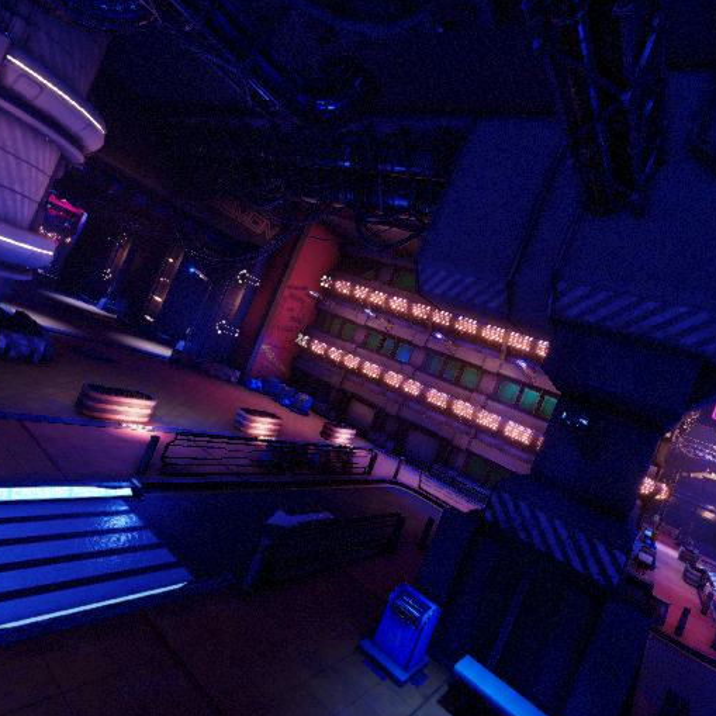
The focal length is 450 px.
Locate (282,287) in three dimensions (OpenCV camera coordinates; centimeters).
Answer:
(-508, -483, 3104)

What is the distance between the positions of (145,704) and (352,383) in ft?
82.2

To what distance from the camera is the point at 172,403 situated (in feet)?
66.2

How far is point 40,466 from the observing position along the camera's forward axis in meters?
10.7

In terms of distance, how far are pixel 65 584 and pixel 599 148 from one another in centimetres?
1108

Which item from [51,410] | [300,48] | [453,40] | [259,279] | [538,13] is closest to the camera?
[538,13]

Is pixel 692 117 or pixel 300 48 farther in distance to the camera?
pixel 300 48

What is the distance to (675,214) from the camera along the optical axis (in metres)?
7.88

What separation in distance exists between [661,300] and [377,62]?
383 inches

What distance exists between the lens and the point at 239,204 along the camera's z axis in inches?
1144

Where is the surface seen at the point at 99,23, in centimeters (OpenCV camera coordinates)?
(-658, -858, 1179)

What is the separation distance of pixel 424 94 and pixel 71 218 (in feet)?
184

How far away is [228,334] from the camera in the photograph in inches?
1253

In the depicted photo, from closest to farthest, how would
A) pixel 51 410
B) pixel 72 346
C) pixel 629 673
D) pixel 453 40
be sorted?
pixel 629 673
pixel 453 40
pixel 51 410
pixel 72 346

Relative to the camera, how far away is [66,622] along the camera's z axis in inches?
266

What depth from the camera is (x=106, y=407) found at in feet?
49.1

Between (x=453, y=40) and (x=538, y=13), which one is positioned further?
(x=453, y=40)

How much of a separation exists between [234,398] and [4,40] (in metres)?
17.5

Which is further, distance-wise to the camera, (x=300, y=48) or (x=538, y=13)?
(x=300, y=48)

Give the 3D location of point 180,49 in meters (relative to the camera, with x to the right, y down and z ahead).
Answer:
(-6.27, -11.01, 16.26)

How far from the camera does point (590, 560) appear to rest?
830 cm

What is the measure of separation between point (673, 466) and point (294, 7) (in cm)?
7182

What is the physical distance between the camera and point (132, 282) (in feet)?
137
